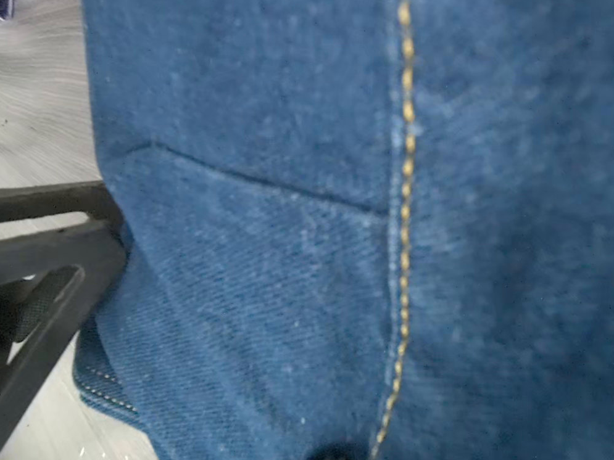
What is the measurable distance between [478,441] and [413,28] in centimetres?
6.6

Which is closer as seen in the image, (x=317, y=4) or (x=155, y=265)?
(x=317, y=4)

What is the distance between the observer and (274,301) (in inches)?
3.86

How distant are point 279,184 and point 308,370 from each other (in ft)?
0.135

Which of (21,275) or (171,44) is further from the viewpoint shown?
(21,275)

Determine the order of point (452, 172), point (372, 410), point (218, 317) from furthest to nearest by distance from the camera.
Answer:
point (218, 317) > point (372, 410) > point (452, 172)

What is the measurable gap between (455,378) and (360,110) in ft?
0.156

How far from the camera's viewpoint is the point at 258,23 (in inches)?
3.21

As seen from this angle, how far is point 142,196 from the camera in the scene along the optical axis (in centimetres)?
12.4

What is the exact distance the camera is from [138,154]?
0.402 feet

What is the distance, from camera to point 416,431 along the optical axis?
79 millimetres

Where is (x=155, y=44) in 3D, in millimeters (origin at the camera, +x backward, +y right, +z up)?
(-106, -37, 42)

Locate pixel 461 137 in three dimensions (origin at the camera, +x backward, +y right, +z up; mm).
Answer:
(-59, 22, 12)

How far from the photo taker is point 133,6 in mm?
109

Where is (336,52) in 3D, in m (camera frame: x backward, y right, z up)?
(-0.070, 0.005, 0.028)

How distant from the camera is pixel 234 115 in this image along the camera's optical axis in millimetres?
91

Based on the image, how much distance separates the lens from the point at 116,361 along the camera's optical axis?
151mm

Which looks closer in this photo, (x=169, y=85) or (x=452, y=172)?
(x=452, y=172)

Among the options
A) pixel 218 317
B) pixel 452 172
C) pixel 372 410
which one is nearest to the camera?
pixel 452 172

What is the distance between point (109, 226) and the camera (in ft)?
0.456

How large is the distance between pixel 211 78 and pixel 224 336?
0.061m
